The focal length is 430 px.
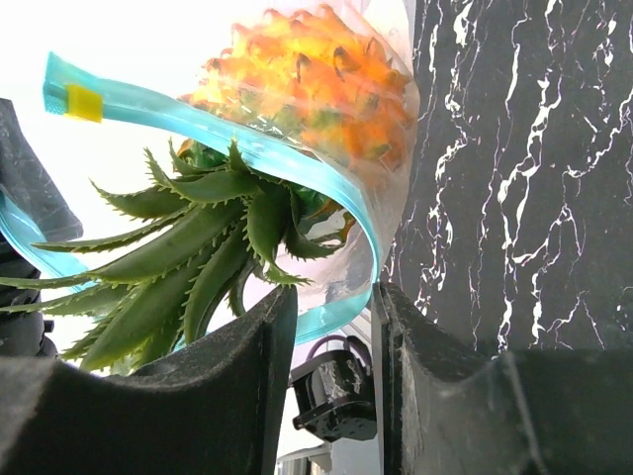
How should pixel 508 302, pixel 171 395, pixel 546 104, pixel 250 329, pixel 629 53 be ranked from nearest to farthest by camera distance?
pixel 171 395 < pixel 250 329 < pixel 629 53 < pixel 546 104 < pixel 508 302

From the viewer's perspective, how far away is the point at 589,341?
0.937 feet

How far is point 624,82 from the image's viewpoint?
0.27m

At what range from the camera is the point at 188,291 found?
0.513 ft

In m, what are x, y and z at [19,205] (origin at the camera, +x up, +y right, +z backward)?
(0.014, -0.129, -0.199)

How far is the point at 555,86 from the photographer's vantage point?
322mm

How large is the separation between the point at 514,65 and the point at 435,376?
1.251 ft

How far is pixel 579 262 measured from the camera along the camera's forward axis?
11.69 inches

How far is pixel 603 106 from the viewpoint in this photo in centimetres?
28.2

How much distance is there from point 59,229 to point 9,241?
20 mm

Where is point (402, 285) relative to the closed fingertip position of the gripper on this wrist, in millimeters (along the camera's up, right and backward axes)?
(-43, 105, -396)

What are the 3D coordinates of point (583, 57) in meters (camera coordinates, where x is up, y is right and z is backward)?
(0.133, 0.197, -0.298)

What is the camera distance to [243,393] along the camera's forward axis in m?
0.09

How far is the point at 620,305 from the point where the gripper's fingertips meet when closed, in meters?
0.23

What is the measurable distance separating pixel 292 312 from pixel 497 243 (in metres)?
0.29

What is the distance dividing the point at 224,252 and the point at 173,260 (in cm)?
1.7

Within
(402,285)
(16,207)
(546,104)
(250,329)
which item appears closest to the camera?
(250,329)

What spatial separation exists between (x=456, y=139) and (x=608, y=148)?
0.584ft

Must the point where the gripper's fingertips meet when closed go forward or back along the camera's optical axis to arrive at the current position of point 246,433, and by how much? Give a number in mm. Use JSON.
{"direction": "back", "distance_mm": 61}

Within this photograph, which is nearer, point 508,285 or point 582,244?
point 582,244

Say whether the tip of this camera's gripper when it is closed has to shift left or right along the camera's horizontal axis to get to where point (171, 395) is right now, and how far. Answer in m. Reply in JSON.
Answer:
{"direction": "left", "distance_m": 0.023}

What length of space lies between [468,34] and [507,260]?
9.38 inches

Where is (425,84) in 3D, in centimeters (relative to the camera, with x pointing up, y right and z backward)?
(18.3, 13.1, -50.3)

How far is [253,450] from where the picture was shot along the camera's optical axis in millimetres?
94

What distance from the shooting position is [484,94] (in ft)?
1.32

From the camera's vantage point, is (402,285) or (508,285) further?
(402,285)

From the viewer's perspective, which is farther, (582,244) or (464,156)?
(464,156)
